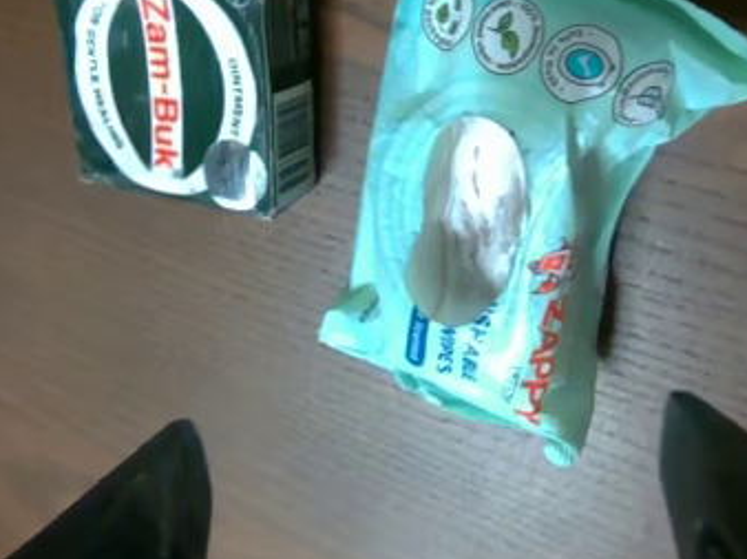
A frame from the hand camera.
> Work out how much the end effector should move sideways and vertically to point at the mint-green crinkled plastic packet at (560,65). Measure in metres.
right: 0.026m, then up: 0.041m
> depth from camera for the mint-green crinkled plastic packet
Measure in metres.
0.127m
